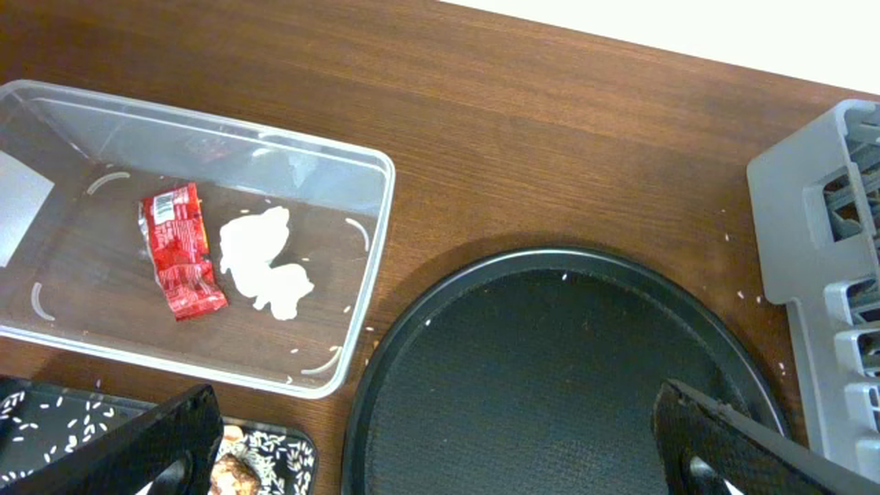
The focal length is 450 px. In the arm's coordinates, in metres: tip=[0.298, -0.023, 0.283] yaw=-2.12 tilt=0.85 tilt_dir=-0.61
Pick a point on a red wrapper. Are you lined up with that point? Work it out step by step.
Red wrapper: pixel (172, 227)
Going straight down, the gripper lands at: (412, 426)
Gap right in the picture ≈ -0.218 m
Gap up in the picture ≈ 0.159 m
Picture right, in the arm's axes = (cos(yaw), sin(yaw)) = (cos(-2.12), sin(-2.12)) = (-0.522, -0.853)
Picture up, in the arm's axes = (-sin(yaw), cos(yaw)) = (0.853, -0.522)
Move = gap right · picture right + gap up · picture up = -0.218 · (-0.522, -0.853) + 0.159 · (0.853, -0.522) = (0.249, 0.103) m
Goal = tip + move = (0.298, -0.023) + (0.249, 0.103) = (0.547, 0.080) m
Length of the move = √(0.249² + 0.103²) = 0.269 m
Lined up (within 0.02 m)? 0.269 ≥ 0.02, so no
